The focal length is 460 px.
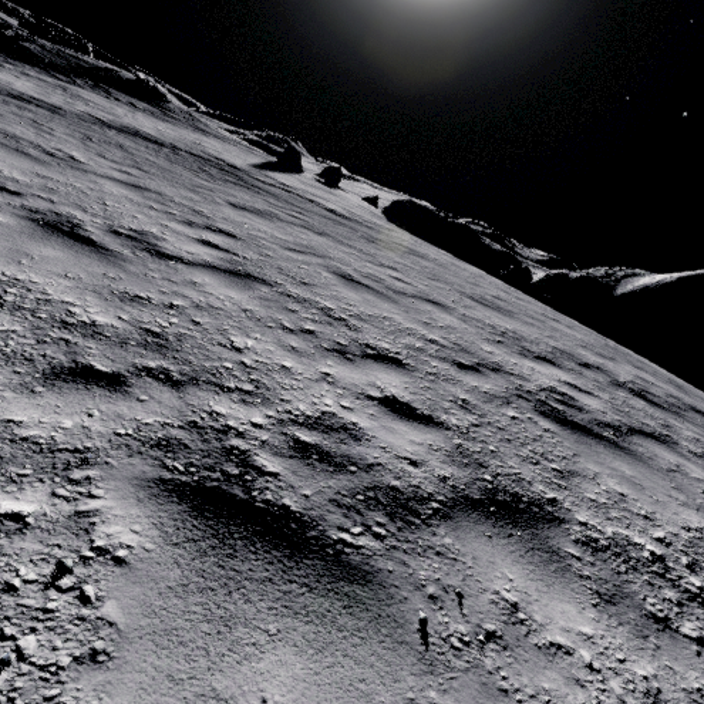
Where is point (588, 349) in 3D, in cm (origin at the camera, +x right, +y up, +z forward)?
(555, 8, 1029)

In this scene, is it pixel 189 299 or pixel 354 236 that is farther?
pixel 354 236

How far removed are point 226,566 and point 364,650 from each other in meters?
0.64

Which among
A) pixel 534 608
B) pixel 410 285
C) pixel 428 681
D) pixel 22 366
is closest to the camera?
pixel 428 681

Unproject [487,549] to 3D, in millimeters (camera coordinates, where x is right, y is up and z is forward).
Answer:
(785, -1126, 2633)

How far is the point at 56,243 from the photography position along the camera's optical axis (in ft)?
14.8

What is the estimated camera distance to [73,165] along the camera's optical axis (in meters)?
8.01

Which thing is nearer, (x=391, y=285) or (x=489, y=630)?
(x=489, y=630)

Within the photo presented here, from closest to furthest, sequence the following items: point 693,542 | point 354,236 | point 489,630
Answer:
point 489,630 → point 693,542 → point 354,236

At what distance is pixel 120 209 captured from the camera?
650 cm

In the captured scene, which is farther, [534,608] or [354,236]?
[354,236]

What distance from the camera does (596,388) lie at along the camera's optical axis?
23.6ft

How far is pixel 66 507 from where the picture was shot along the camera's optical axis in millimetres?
1959

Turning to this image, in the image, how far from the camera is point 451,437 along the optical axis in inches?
148

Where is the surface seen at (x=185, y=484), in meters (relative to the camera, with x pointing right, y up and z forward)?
(-0.79, -0.63, 2.30)

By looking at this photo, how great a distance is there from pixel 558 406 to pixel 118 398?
4807 mm

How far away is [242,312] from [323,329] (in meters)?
0.89

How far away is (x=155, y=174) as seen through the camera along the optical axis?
10.2 m

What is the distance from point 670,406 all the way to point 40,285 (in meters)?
9.72

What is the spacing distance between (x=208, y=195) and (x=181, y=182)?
0.81 m

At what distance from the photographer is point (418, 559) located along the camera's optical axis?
7.81 feet

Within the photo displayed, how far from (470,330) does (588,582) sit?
203 inches

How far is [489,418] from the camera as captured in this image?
440 cm
